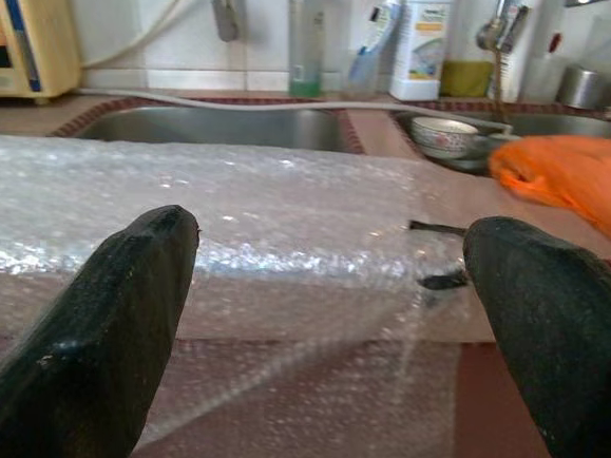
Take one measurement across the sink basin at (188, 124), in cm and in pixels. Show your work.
Actual size ~ 41.2 cm
Edges: (95, 120), (348, 132)
Size in the image = sqrt((348 - 95)**2 + (132 - 120)**2) = 253 px
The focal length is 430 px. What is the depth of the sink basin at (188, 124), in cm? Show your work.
Distance from the camera = focal length * actual size / size in the image = 430 * 41.2 / 253 = 70.0 cm
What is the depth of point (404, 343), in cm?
32.4
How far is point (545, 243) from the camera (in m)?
0.079
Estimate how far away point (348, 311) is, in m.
0.313
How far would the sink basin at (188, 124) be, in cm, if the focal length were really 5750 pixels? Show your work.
Distance from the camera = focal length * actual size / size in the image = 5750 * 41.2 / 253 = 936.4 cm
